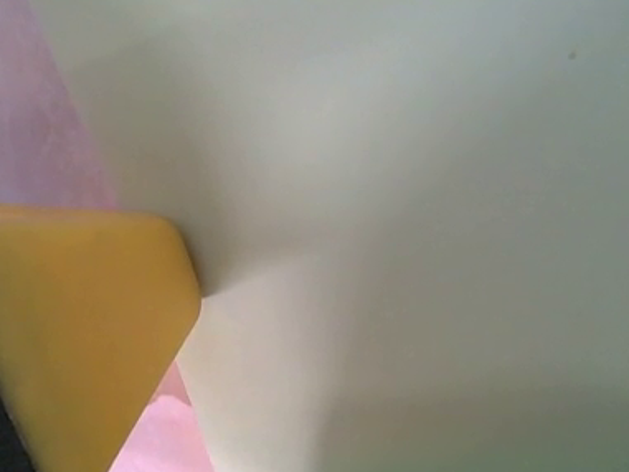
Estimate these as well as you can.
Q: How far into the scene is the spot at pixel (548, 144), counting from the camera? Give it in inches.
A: 2.4 inches
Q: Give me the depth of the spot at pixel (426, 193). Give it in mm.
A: 71 millimetres
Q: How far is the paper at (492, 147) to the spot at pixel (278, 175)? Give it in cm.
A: 2.9 centimetres
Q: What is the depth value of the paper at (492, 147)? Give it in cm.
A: 6.5 centimetres
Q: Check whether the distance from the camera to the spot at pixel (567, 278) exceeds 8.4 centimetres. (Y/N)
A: N
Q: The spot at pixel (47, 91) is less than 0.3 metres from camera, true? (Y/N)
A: Y
